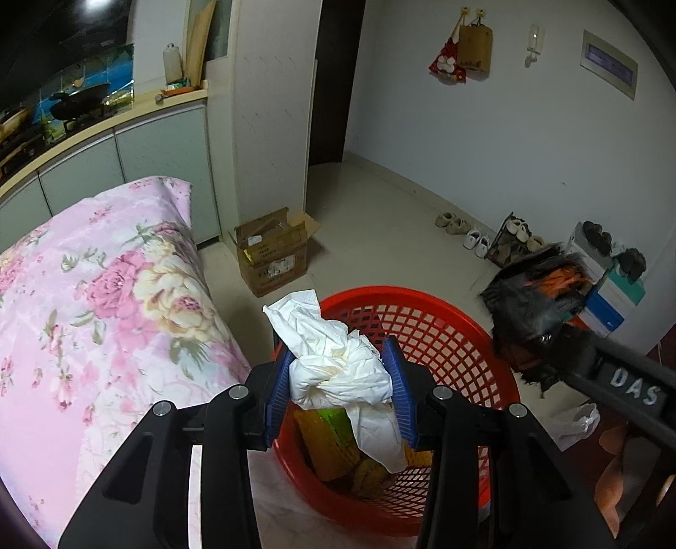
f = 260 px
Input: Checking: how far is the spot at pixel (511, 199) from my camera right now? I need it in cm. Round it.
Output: about 134 cm
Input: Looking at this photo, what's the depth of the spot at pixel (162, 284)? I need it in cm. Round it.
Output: about 18 cm
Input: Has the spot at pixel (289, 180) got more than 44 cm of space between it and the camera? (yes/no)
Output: yes
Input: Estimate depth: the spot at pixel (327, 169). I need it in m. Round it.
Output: about 2.02 m
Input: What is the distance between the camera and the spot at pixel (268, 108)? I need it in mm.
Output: about 706 mm
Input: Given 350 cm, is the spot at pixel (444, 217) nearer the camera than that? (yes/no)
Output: yes
